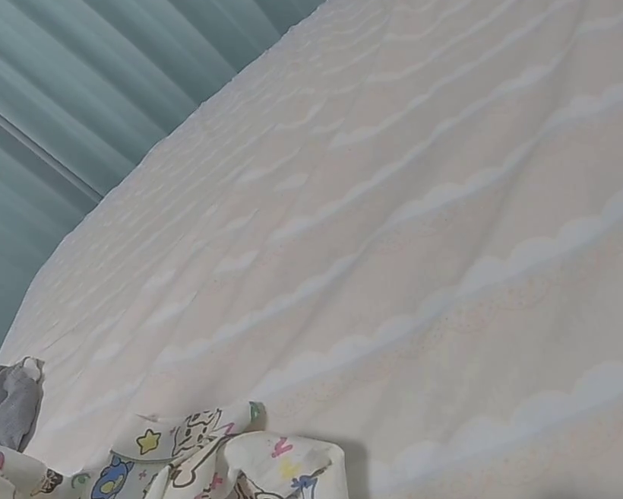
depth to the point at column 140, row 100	1361 mm
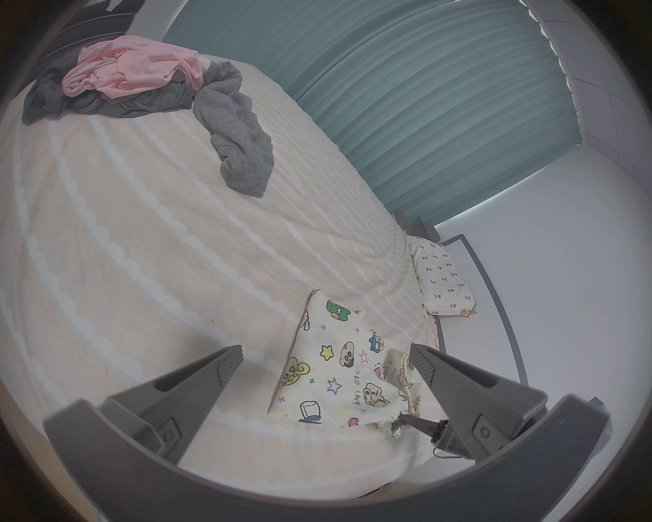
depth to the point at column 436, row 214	1557 mm
